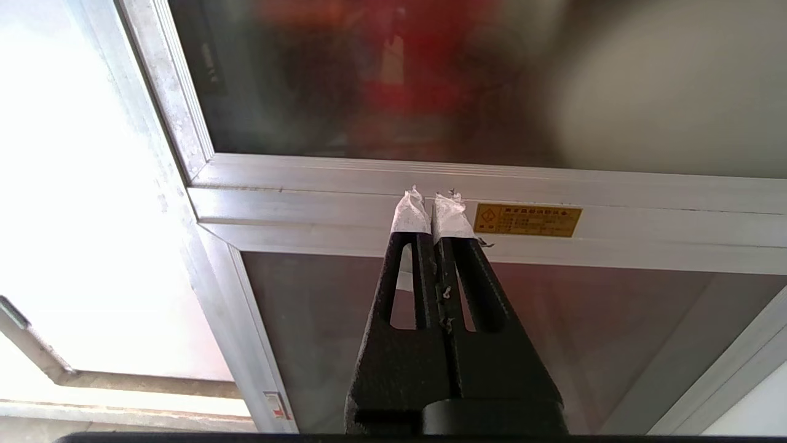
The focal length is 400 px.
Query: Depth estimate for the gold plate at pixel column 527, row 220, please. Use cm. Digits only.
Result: 39
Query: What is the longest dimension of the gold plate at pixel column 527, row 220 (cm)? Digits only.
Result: 10
